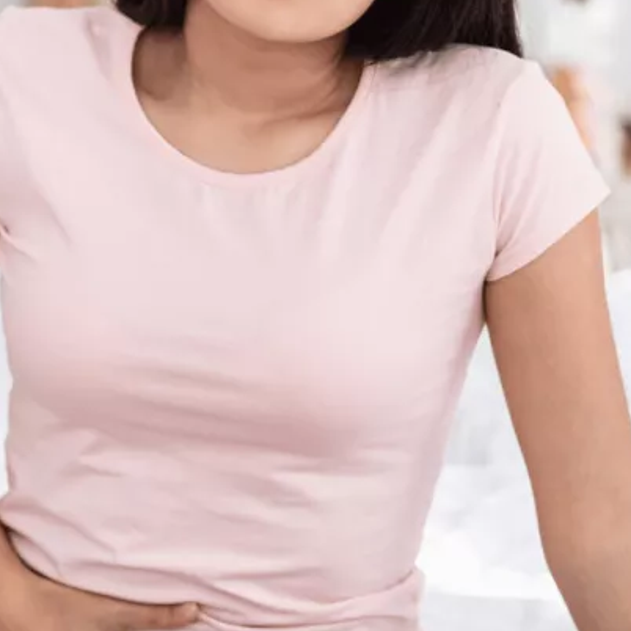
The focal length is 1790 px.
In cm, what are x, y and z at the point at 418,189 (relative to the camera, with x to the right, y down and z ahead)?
(6, -7, 103)

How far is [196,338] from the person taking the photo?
1.01 meters

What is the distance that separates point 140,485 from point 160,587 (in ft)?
0.20

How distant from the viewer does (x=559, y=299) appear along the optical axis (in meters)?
1.03

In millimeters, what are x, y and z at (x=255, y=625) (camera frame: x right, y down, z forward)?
(-35, 180, 1052)

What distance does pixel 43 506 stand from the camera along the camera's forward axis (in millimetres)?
1083

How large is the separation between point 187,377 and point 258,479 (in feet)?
0.24

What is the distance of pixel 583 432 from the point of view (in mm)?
1033

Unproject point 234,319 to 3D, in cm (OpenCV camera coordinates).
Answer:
(-5, 0, 101)

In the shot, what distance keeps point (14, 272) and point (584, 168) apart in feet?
1.13

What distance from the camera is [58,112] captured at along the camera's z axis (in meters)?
1.08

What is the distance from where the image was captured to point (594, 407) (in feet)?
3.38

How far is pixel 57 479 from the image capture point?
1.07m

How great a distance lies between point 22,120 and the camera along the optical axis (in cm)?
108

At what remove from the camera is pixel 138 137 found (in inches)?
42.2

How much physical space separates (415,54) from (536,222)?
155 mm

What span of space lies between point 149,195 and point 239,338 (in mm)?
110

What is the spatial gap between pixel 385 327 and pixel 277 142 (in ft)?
0.49
